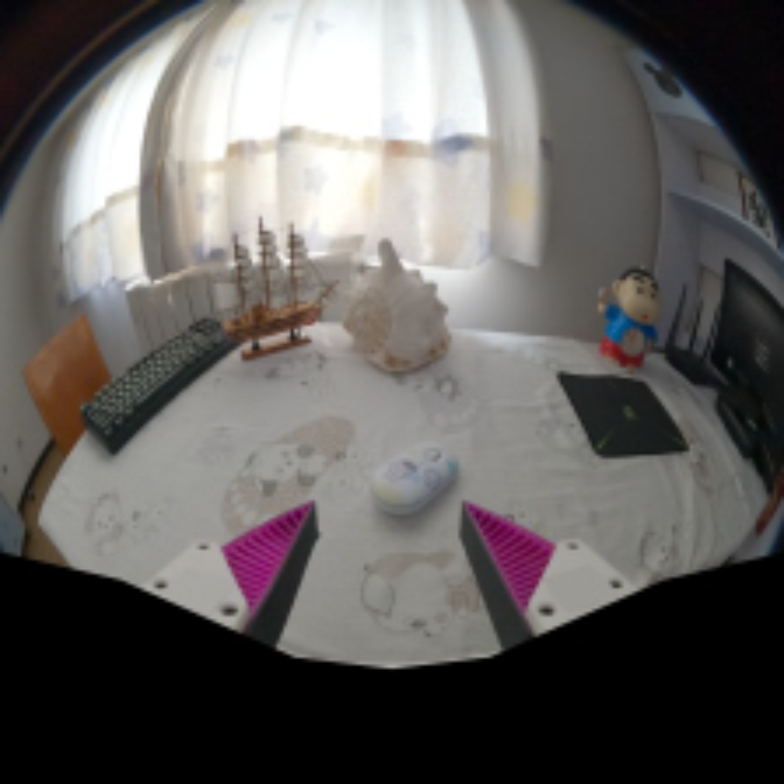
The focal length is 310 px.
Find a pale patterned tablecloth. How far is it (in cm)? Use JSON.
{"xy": [351, 439], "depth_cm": 35.9}
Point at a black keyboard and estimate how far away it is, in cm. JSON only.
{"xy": [152, 383], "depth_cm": 36.2}
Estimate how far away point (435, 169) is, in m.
0.540
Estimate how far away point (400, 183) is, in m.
0.574
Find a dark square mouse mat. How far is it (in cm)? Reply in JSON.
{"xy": [628, 421], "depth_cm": 38.7}
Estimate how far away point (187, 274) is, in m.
0.670
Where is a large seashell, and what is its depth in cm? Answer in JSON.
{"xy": [397, 323], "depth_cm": 45.7}
